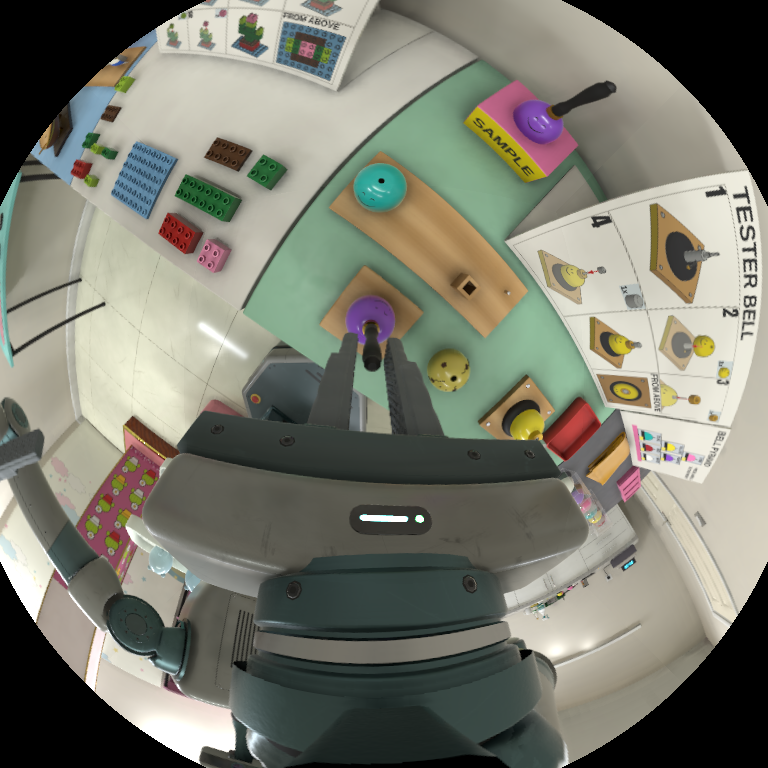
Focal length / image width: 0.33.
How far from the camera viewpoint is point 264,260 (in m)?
0.256

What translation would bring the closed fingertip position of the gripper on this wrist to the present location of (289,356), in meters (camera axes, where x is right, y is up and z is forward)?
(-0.349, 0.076, 0.715)

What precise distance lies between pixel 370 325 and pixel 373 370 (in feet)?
0.258

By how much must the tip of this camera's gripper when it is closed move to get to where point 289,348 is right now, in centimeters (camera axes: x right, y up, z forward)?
(-37.3, 11.5, 77.4)

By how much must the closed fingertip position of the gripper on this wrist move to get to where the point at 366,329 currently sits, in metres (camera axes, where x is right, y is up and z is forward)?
(-0.006, 0.023, 0.030)

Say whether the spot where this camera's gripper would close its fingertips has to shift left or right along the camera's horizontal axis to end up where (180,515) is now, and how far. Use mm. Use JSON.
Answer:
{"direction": "left", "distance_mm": 36}

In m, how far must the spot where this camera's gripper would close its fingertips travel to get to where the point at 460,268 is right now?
0.159

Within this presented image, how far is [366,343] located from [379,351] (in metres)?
0.019

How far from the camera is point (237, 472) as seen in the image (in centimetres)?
5.5

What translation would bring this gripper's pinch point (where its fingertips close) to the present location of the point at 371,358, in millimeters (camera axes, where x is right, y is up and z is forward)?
(2, -11, -30)

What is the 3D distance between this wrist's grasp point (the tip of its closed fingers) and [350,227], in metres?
0.155

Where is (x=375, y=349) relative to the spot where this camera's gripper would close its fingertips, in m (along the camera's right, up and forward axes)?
(0.004, -0.003, -0.020)

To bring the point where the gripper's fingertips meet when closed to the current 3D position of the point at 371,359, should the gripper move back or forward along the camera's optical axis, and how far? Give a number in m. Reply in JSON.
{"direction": "back", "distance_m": 0.030}

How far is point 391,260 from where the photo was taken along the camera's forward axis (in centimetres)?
26.9

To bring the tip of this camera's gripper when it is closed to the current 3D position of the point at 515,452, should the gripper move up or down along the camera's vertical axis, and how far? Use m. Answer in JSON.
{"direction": "down", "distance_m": 0.053}

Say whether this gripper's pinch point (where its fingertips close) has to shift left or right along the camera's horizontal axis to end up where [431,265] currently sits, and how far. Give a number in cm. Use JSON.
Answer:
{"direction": "right", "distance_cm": 6.5}

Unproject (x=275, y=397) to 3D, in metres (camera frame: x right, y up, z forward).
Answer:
(-0.452, -0.056, 0.996)

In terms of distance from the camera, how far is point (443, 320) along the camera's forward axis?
0.308 meters

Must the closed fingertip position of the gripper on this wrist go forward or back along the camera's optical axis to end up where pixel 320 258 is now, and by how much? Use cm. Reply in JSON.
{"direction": "forward", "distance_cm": 5.6}
